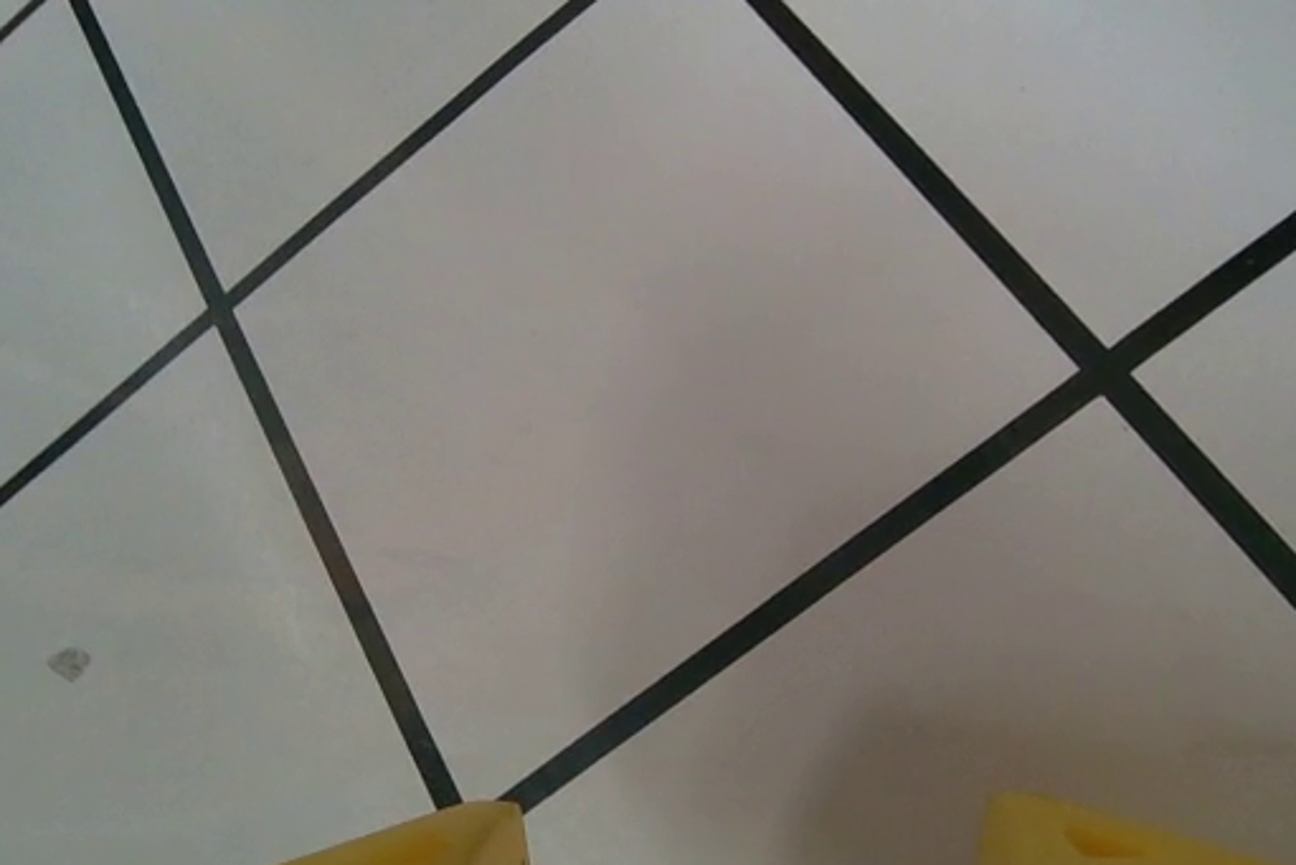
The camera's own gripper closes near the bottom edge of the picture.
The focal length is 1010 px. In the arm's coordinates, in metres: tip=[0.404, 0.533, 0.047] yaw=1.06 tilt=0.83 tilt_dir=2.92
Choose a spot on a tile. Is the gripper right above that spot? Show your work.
Tile: at (648, 333)
Spot straight below the gripper: (817, 844)
Offset right in the image ≈ -0.020 m
Offset up in the image ≈ 0.067 m
Image right, in the arm's axes = (cos(yaw), sin(yaw)) = (cos(1.06), sin(1.06)) = (0.489, 0.872)
Image up, in the arm's axes = (-sin(yaw), cos(yaw)) = (-0.872, 0.489)
Move = offset right × image right + offset up × image up = -0.020 × (0.489, 0.872) + 0.067 × (-0.872, 0.489) = (-0.068, 0.015) m
Goal = tip + move = (0.404, 0.533) + (-0.068, 0.015) = (0.336, 0.548) m
Length of the move = √((-0.068)² + 0.015²) = 0.070 m
Lined up (within 0.02 m)? 0.070 ≥ 0.02, so no
